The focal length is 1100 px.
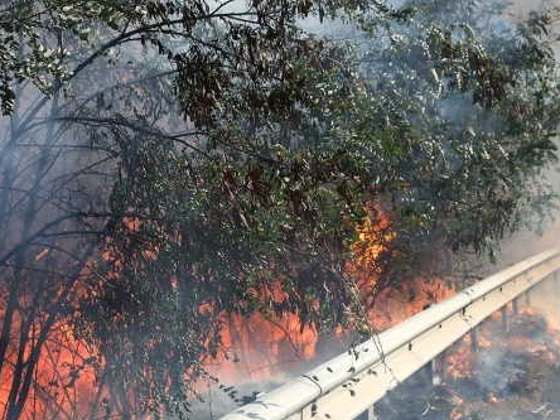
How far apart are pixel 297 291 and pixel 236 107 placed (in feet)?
5.03

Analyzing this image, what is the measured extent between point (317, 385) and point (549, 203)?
8226 millimetres

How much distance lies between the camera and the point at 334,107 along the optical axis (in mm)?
5857

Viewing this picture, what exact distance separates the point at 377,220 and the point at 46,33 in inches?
170

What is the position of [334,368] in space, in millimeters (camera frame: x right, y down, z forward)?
(273, 777, 5491)

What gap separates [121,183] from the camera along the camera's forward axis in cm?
635

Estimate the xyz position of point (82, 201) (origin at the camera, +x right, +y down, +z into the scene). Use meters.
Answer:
(-1.18, -0.06, 6.74)

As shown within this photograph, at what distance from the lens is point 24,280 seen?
22.6 feet

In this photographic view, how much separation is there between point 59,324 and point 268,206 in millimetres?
2228

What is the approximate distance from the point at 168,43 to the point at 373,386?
7.35 ft

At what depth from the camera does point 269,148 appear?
5.62m

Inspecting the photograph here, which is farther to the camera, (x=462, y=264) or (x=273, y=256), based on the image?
(x=462, y=264)

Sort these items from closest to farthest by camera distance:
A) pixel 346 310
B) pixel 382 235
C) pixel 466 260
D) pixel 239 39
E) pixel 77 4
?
pixel 77 4, pixel 239 39, pixel 346 310, pixel 382 235, pixel 466 260

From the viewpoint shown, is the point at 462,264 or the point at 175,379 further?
the point at 462,264

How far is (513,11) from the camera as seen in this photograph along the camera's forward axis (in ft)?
39.3

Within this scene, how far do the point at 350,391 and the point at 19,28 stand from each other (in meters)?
2.59

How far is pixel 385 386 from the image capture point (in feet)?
20.5

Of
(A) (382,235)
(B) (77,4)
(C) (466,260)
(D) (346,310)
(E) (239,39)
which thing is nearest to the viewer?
(B) (77,4)

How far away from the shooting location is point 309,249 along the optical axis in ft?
20.7

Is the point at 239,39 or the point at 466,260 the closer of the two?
the point at 239,39

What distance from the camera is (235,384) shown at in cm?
1002

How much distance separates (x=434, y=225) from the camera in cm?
964

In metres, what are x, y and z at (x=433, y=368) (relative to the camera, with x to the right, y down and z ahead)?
(1.17, 1.21, 8.47)
